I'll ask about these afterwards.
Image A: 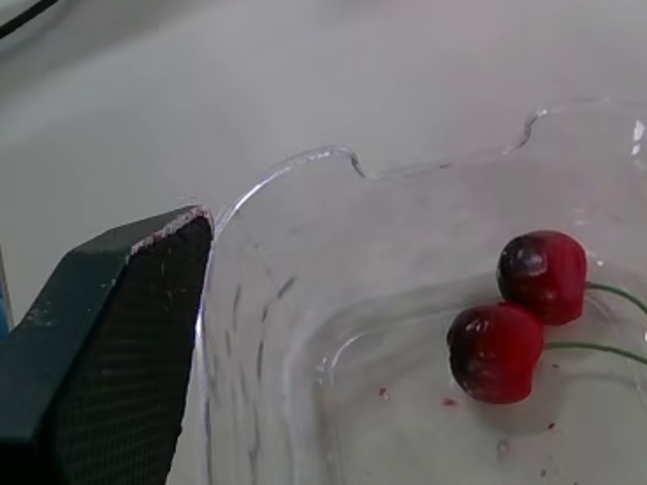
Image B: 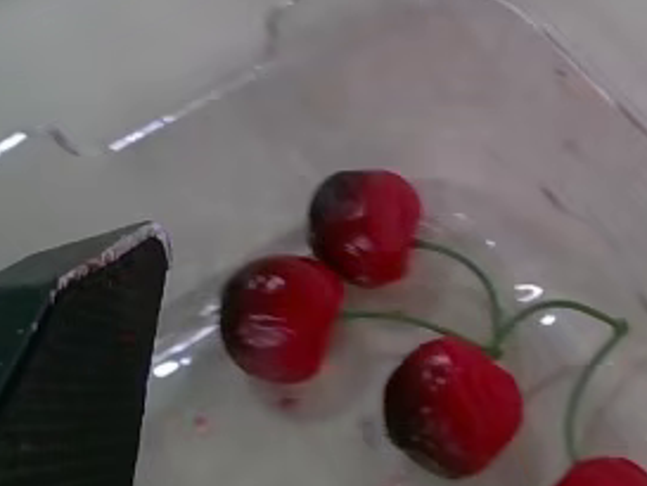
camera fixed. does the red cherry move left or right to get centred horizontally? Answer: left
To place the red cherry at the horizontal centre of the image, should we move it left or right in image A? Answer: left
